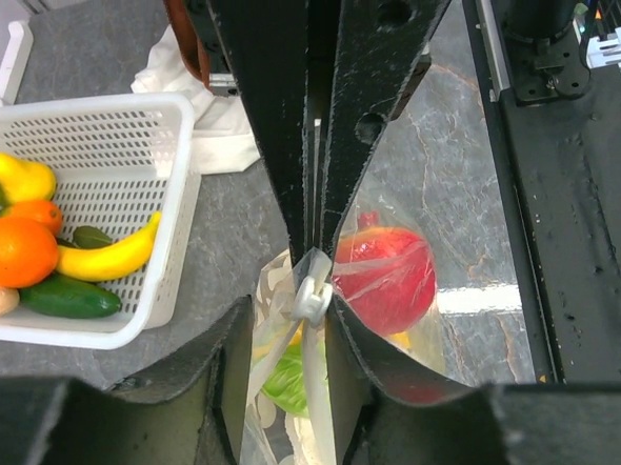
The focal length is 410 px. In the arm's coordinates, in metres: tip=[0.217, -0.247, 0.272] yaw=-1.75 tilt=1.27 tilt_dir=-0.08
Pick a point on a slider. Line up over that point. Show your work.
Slider: at (311, 300)
Going straight down, the gripper lands at: (373, 371)
Error right in the image ≈ 0.012 m (as if seen from straight overhead; perspective puts the point's pixel left of the landing spot)
Error up in the image ≈ -0.002 m
Image right, in the arm's axes = (cos(yaw), sin(yaw)) = (cos(-1.75), sin(-1.75)) = (-0.178, -0.984)
Image up, in the arm's axes = (-sin(yaw), cos(yaw)) = (0.984, -0.178)
Move = error right · image right + error up · image up = 0.012 · (-0.178, -0.984) + (-0.002) · (0.984, -0.178) = (-0.004, -0.011) m
Target = tip + move = (0.217, -0.247) + (-0.004, -0.011) = (0.213, -0.258) m
Length of the move = √((-0.004)² + (-0.011)²) = 0.012 m
Already lined up (within 0.02 m)? 0.012 < 0.02, so yes
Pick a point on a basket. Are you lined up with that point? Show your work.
Basket: at (107, 104)
Going straight down, the gripper lands at: (373, 371)
Error right in the image ≈ -0.251 m
Error up in the image ≈ 0.275 m
Image right, in the arm's axes = (cos(yaw), sin(yaw)) = (cos(-1.75), sin(-1.75)) = (-0.178, -0.984)
Image up, in the arm's axes = (-sin(yaw), cos(yaw)) = (0.984, -0.178)
Move = error right · image right + error up · image up = -0.251 · (-0.178, -0.984) + 0.275 · (0.984, -0.178) = (0.315, 0.198) m
Target = tip + move = (0.217, -0.247) + (0.315, 0.198) = (0.532, -0.049) m
Length of the move = √(0.315² + 0.198²) = 0.372 m
Lined up (within 0.02 m)? 0.372 ≥ 0.02, so no
